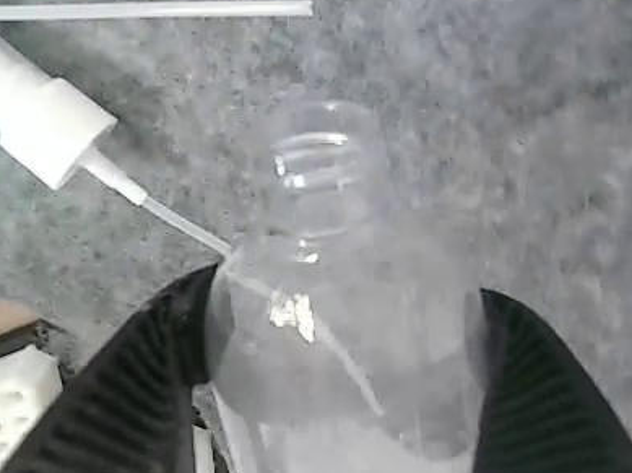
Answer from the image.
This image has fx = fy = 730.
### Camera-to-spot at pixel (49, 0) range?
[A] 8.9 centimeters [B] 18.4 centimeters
[B] 18.4 centimeters

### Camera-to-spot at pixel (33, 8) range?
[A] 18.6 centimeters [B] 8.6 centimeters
[A] 18.6 centimeters

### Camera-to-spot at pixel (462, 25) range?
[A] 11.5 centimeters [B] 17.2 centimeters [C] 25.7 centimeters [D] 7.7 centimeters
[B] 17.2 centimeters

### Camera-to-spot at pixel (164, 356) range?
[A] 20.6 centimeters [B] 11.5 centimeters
[B] 11.5 centimeters

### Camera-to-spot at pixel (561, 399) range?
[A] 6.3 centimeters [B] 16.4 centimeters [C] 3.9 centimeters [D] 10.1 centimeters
[D] 10.1 centimeters

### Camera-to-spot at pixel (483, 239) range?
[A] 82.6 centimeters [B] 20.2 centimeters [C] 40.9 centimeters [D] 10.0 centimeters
[B] 20.2 centimeters

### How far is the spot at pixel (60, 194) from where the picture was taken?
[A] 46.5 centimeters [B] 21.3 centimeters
[B] 21.3 centimeters

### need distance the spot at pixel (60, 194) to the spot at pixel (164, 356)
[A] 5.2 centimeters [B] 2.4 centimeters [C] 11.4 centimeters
[C] 11.4 centimeters

